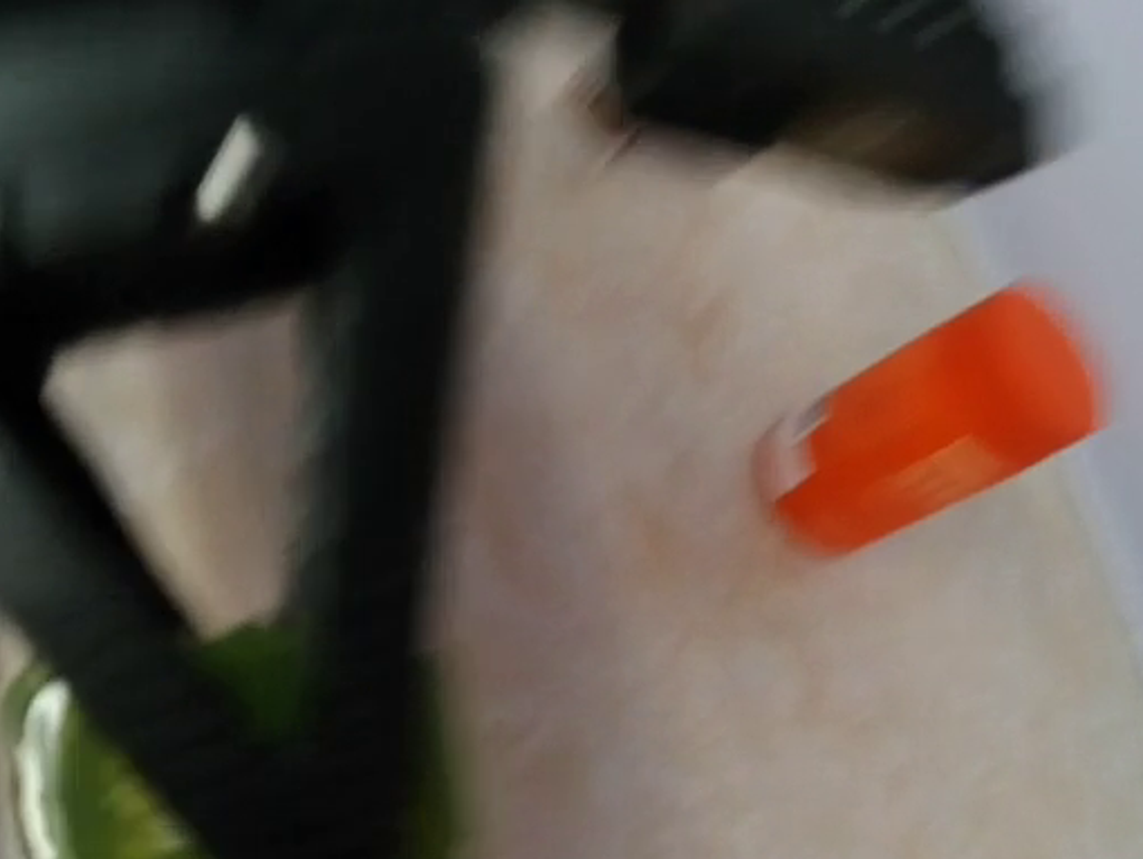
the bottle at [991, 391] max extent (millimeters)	112
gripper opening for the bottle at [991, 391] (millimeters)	49
